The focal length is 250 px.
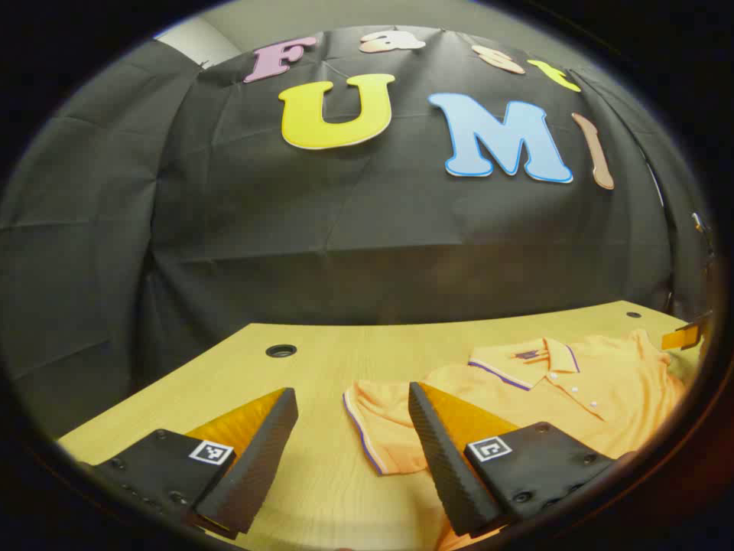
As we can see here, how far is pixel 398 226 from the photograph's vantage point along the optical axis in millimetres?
569

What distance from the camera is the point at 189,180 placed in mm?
569

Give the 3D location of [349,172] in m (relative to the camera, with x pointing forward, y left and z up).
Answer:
(0.571, 0.042, 0.297)

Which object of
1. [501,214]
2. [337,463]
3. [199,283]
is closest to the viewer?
[337,463]

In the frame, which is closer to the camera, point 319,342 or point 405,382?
point 405,382

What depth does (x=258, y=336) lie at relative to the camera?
1.684 ft

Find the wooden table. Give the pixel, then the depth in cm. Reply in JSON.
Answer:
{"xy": [321, 360], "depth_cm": 39.5}

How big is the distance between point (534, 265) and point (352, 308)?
50.5 cm

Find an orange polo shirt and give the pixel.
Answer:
(573, 390)

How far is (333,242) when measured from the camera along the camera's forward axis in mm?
581

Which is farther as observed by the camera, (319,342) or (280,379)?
(319,342)

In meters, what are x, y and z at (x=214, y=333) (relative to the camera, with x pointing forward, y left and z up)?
(0.638, 0.475, -0.205)

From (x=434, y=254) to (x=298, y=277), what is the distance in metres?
0.343

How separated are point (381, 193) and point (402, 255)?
0.181 m

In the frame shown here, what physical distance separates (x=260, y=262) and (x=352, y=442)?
0.541m

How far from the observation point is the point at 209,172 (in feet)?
1.855

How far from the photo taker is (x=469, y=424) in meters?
0.088

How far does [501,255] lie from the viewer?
550 mm

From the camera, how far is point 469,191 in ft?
1.787
